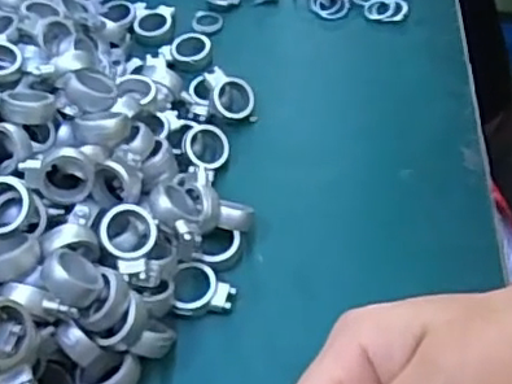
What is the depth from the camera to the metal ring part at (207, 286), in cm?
35.8
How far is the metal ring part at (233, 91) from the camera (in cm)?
43.8
